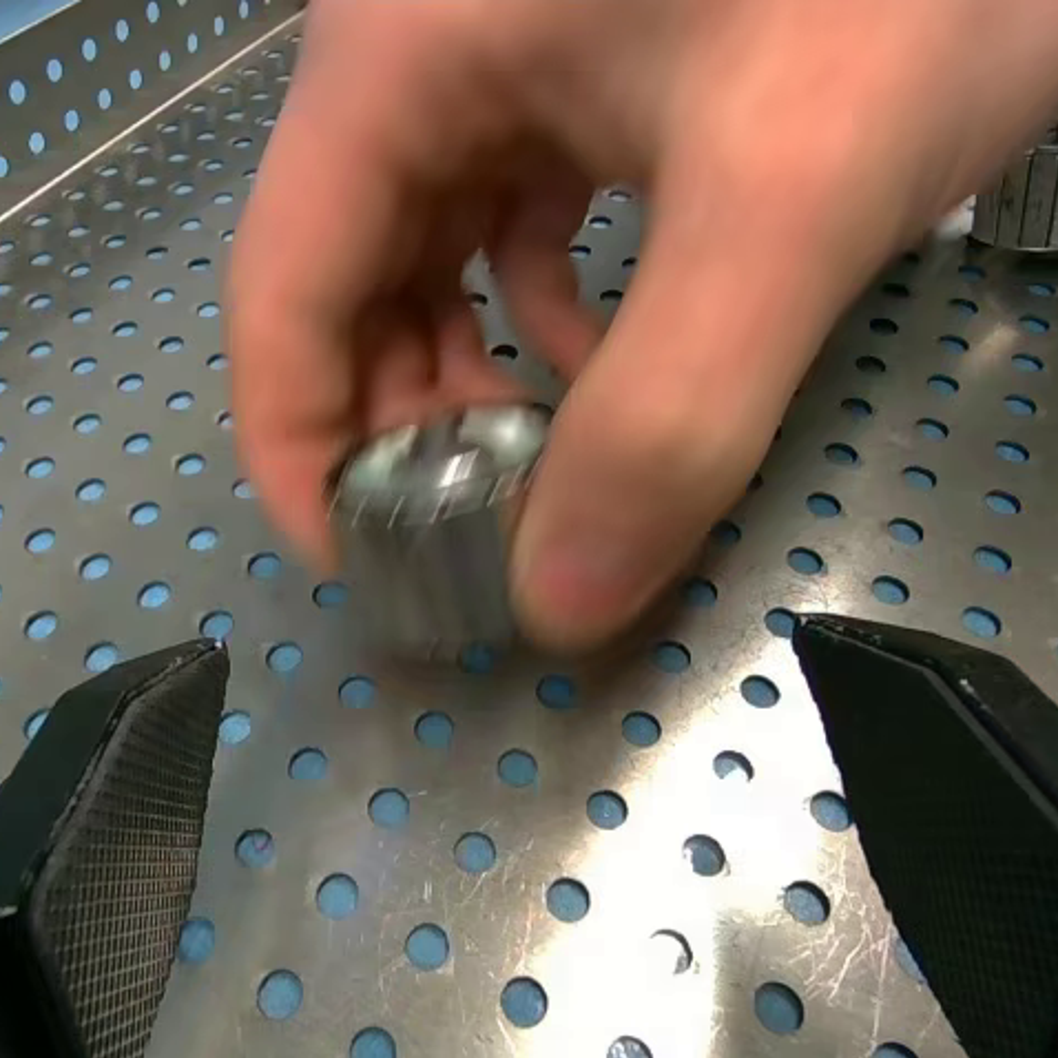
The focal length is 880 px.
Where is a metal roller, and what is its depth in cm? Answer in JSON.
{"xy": [441, 521], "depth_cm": 13.2}
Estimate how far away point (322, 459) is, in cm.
14.5
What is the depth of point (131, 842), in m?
0.074
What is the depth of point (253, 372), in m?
0.137
